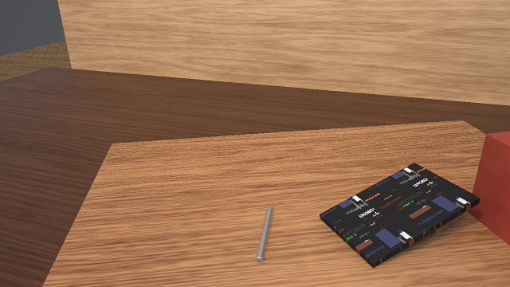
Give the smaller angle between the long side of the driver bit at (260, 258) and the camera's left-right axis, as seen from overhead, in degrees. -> 81
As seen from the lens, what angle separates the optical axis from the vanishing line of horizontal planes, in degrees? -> 24
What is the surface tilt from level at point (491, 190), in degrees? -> 90
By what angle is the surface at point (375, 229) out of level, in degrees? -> 14
